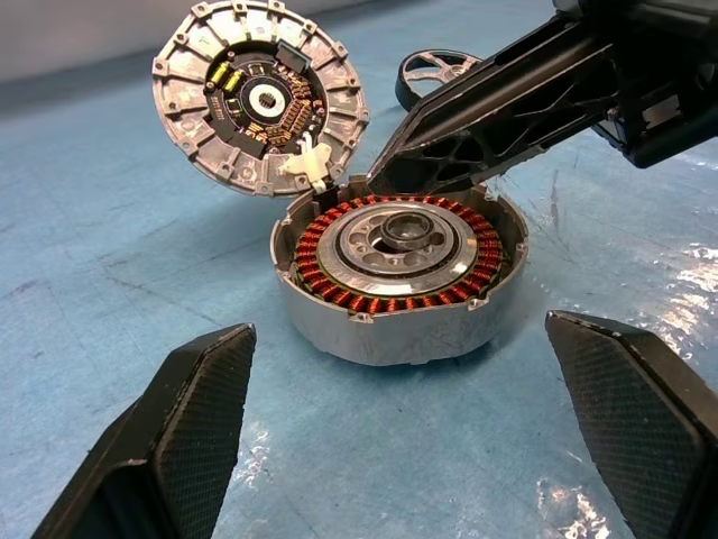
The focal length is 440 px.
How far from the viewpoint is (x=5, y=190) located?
282 mm

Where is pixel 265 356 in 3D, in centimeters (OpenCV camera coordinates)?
(-3.5, 3.1, 16.4)

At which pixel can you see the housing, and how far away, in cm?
(398, 264), 15.3 cm

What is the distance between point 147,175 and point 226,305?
0.149m

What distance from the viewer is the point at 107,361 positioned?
0.549 ft

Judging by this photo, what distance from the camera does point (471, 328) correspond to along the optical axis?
136 mm

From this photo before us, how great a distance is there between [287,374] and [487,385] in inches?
2.72

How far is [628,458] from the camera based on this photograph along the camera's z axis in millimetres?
75

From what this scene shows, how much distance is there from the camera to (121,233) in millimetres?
236

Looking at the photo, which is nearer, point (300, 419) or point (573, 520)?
point (573, 520)

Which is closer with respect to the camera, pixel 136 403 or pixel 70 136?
pixel 136 403

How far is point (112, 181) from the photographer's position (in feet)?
0.928

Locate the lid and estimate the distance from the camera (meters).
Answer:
(260, 94), 0.194 meters

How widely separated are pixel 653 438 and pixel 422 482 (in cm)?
7.2

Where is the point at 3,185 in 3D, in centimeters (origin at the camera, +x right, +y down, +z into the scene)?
(-23.4, -5.9, 28.6)

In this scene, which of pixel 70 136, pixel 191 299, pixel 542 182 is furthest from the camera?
pixel 70 136

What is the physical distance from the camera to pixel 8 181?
0.292 m

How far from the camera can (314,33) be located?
7.88 inches

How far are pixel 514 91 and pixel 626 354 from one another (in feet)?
0.239
